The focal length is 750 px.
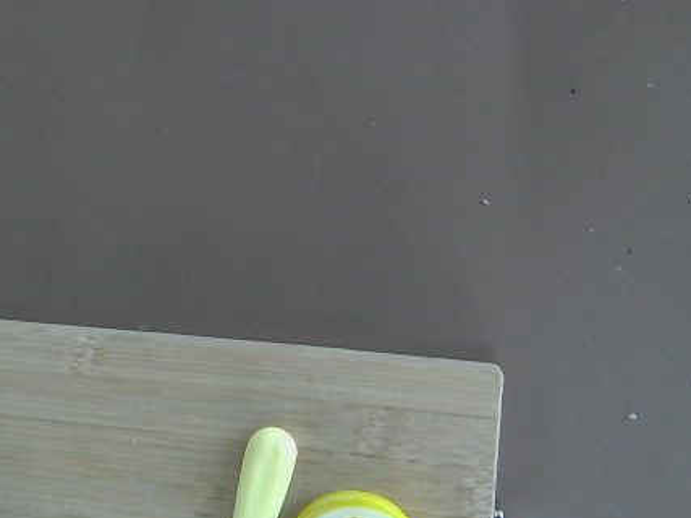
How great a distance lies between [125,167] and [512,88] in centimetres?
18.0

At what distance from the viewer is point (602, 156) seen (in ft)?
1.078

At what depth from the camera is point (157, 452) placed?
339 millimetres

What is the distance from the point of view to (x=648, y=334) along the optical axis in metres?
0.333

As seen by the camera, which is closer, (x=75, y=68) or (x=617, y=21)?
(x=617, y=21)

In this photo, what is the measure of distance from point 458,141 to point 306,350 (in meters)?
0.114

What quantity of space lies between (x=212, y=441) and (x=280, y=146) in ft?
0.448

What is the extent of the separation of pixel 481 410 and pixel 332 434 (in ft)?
0.213

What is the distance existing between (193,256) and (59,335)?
0.234 feet

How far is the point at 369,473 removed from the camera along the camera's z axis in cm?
33.1

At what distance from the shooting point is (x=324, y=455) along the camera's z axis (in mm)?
332

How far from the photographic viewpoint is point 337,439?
33.1 cm

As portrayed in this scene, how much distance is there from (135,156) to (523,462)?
0.225m

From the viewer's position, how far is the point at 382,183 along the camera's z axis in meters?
0.337

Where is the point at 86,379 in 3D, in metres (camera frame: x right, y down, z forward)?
(-0.119, 0.055, 0.339)

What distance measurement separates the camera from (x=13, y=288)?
35.6cm

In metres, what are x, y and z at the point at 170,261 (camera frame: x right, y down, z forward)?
(-0.082, 0.001, 0.348)

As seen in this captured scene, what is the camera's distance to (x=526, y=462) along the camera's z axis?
342 mm

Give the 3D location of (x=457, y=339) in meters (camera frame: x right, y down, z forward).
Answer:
(0.050, 0.036, 0.340)
